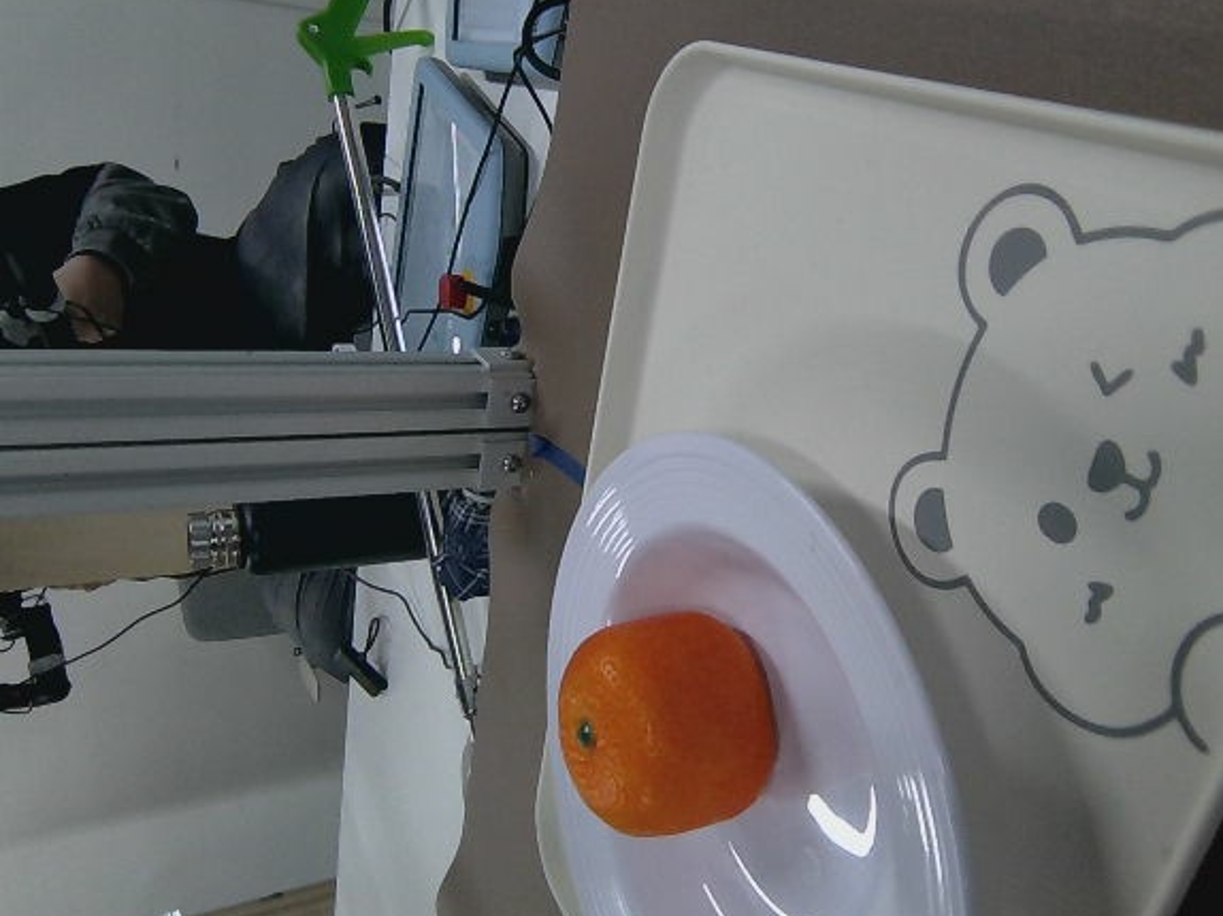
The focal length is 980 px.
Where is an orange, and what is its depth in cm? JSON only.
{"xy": [665, 697], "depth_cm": 29.9}
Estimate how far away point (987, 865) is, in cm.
24.6
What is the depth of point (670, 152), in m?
0.358
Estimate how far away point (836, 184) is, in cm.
28.7
